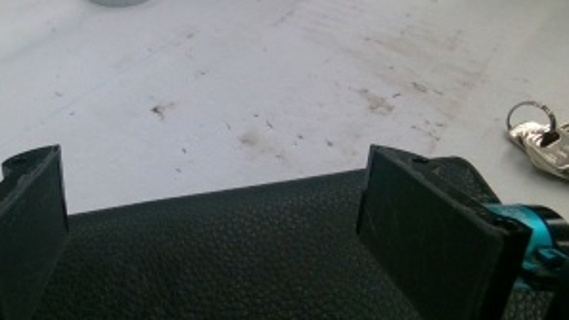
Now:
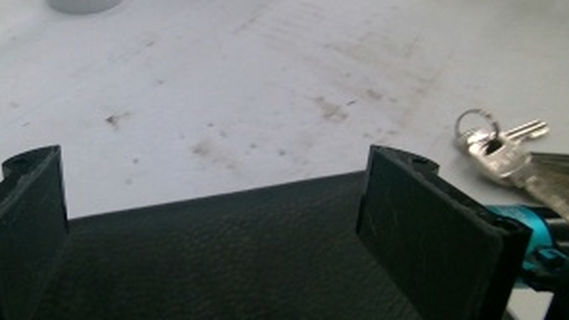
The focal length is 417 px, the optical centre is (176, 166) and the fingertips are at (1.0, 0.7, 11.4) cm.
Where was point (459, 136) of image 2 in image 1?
[511, 128]
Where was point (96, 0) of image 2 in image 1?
out of view
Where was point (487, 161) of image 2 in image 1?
[543, 154]
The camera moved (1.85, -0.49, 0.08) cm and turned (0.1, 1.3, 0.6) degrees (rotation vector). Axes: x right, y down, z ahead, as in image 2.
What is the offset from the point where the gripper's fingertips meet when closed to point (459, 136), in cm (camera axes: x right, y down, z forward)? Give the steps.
Match in image 1: (511, 128)
Lens distortion: small
Without the rotation = (511, 128) rotated by (-0.1, -1.3, -0.6) degrees = (495, 126)
Shift in x = 495 - 459 = 36 px
Pixels from centre = 495 - 176 = 319 px
Depth = (focal length × move right - pixels from centre × move ahead) / shift = (417 × 1.85 - 319 × 0.08) / 36 = (771.45 - 25.52) / 36 = 745.93 / 36 = 20.7 cm
Right of the camera ≈ 14.2 cm
Down from the camera ≈ -1.5 cm
From the fingertips = (right, down, depth) - fingertips = (14.2, -1.5, 20.7) - (1.0, 0.7, 11.4) = (13.2, -2.2, 9.3) cm
Between the fingers? no
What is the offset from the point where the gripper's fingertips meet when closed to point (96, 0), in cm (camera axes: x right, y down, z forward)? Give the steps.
Match in image 1: out of view, so can't triangulate
Estimated depth ≈ 29.5 cm
Right of the camera = (x - centre x) × depth / focal length = (96 - 176) × 29.5 / 417 = -5.7 cm
Down from the camera = (y - centre y) × depth / focal length = (0 - 166) × 29.5 / 417 = -11.7 cm
From the fingertips = (right, down, depth) - fingertips = (-5.7, -11.7, 29.5) - (1.0, 0.7, 11.4) = (-6.7, -12.4, 18.1) cm
Between the fingers? no
